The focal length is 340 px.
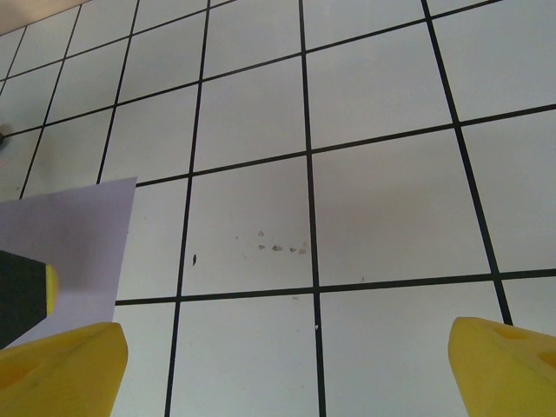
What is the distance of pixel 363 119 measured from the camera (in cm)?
24.9

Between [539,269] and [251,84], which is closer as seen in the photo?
[539,269]

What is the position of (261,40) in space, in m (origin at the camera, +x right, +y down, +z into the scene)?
(-0.015, -0.159, 0.315)

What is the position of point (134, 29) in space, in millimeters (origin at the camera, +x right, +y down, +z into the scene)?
(-165, -210, 392)

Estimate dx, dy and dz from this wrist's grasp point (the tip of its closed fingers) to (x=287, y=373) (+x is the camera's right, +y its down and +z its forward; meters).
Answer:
(0.003, 0.061, 0.108)

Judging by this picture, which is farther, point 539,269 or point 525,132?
point 525,132

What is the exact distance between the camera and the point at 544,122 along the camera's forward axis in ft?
0.680

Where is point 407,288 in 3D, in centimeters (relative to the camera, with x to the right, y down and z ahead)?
(7.5, 4.4, 19.7)

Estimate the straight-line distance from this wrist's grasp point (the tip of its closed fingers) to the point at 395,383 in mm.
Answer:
121

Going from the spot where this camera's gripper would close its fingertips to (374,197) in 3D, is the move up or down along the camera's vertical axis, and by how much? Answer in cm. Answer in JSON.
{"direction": "up", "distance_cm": 4.4}

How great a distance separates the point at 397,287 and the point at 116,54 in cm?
38.4

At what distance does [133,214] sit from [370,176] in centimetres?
19.4

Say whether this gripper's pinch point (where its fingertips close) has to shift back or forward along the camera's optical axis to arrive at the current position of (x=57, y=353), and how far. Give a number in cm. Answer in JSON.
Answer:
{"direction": "back", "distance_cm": 2.0}

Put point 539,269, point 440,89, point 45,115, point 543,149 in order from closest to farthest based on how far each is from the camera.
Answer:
1. point 539,269
2. point 543,149
3. point 440,89
4. point 45,115

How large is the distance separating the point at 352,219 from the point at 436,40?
0.154 m

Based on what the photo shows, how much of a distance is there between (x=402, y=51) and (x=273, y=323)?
0.221 meters

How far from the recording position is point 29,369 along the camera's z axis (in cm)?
7.0

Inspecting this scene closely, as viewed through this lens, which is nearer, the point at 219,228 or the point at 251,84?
the point at 219,228

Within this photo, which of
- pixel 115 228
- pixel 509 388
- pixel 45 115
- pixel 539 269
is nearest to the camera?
pixel 509 388

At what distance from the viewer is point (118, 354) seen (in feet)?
0.300

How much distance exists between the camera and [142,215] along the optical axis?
0.928 feet

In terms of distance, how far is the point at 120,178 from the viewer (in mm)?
308

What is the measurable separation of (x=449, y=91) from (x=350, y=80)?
0.072m

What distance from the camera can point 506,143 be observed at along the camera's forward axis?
21.0 cm

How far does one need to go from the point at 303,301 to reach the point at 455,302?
8.6cm

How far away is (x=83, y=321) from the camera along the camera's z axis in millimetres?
262

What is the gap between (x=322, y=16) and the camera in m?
0.301
